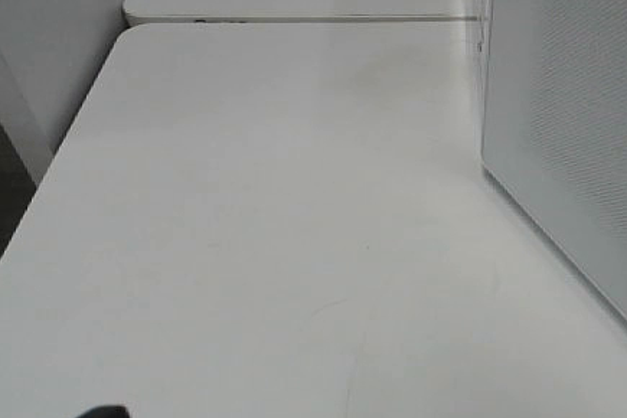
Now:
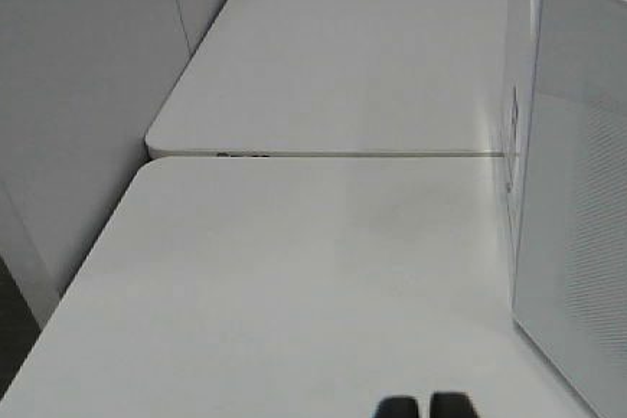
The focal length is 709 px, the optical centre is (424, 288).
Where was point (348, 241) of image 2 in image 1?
[326, 101]
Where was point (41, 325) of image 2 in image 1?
[37, 182]
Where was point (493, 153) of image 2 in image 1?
[467, 17]
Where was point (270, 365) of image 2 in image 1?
[257, 210]
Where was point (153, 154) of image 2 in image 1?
[131, 22]
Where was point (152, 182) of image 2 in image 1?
[132, 48]
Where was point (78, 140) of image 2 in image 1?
[58, 1]
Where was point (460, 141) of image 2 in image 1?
[434, 7]
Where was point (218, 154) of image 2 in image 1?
[195, 21]
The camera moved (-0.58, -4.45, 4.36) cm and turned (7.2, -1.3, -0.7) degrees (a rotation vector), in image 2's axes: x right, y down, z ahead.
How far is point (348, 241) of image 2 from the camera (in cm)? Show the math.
Same point in image 1: (326, 101)
Lens distortion: small
Without the rotation = (326, 101) rotated by (-7.2, 1.3, 0.7) degrees = (346, 193)
Disparity in y = 193 − 241 = -48 px
Pixels from centre = 193 − 288 = -95 px
Depth = (focal length × move down − pixels from centre × move ahead) / disparity = (709 × (-4.45) − (-95) × 4.36) / (-48) = (-3155.05 − (-414.2)) / (-48) = -2740.85 / (-48) = 57.1 cm
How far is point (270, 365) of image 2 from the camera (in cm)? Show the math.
Same point in image 1: (257, 210)
Lens distortion: small
Without the rotation = (257, 210) rotated by (-7.2, 1.3, 0.7) degrees = (275, 298)
Disparity in y = 298 − 365 = -67 px
Pixels from centre = 298 − 288 = 10 px
Depth = (focal length × move down − pixels from centre × move ahead) / disparity = (709 × (-4.45) − 10 × 4.36) / (-67) = (-3155.05 − 43.6) / (-67) = -3198.65 / (-67) = 47.7 cm
